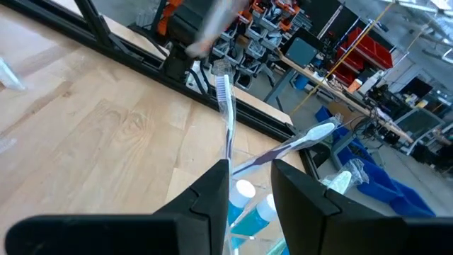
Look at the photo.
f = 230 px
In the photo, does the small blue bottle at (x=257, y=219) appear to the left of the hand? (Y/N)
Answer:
N
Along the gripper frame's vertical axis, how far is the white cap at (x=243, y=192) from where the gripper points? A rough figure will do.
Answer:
The up/down move of the end effector in its own frame that lines it up with the white cap at (x=243, y=192) is 3 inches down.
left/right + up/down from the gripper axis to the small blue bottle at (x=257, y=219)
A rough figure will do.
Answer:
It's 1 inch to the right and 5 inches down.
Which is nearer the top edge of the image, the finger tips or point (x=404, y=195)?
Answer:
The finger tips are closer to the top edge than point (x=404, y=195).
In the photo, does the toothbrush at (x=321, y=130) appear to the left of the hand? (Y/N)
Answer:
N
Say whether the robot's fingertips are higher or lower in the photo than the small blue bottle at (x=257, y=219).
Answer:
The robot's fingertips are higher in the photo.
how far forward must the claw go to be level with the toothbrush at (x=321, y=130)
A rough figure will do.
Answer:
Approx. 6 inches.
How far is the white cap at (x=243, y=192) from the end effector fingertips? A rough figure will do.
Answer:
Around 5 inches, I'd say.
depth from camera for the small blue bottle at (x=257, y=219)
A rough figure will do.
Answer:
10 inches from the camera.
